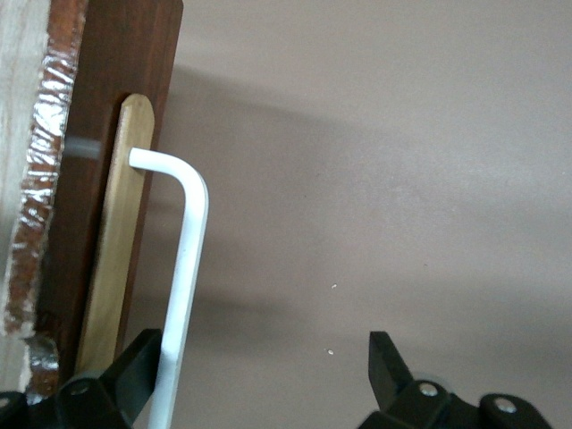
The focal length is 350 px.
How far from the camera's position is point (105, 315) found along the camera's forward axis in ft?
0.43

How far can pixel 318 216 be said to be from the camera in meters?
0.28

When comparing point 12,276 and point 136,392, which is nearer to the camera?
point 12,276

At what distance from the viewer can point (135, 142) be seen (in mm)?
132

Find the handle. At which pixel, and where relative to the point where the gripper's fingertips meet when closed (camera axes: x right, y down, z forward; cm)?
(183, 269), offset (-2.8, -4.3, -3.7)

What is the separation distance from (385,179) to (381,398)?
7.25 inches

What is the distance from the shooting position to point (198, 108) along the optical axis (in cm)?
27.8

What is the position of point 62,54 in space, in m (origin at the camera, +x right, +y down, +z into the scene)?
(-0.062, -0.045, 0.094)

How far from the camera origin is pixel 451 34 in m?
0.28

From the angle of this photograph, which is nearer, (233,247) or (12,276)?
(12,276)

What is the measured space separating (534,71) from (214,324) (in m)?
0.33

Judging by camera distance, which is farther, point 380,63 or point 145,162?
point 380,63

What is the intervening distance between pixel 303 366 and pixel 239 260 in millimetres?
101

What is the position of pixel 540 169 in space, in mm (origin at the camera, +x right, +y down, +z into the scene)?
(205, -40, 280)

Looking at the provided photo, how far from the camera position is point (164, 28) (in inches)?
5.77

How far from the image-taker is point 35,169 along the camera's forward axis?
0.309 ft

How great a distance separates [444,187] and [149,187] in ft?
0.75

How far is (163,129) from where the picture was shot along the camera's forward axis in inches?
10.91
